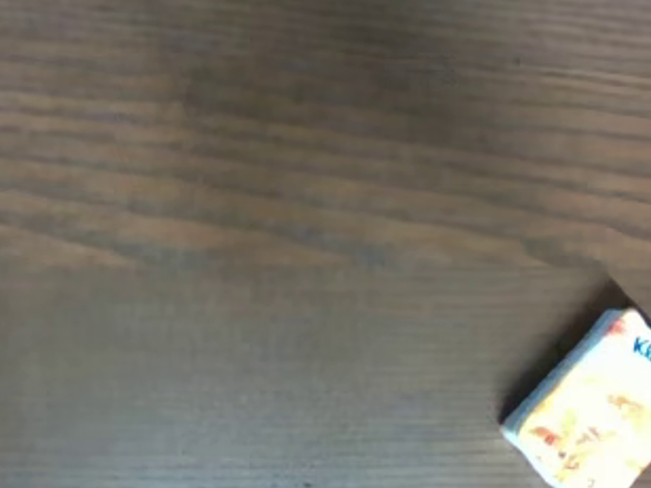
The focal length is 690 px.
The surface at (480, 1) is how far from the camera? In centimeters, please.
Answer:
32.2 cm
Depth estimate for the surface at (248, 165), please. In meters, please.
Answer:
0.303 m
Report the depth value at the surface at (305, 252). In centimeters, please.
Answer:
29.8 cm
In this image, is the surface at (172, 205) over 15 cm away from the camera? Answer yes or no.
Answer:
Yes
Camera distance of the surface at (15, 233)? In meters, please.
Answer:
0.293 m
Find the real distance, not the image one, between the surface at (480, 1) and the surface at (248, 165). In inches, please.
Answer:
5.2 in
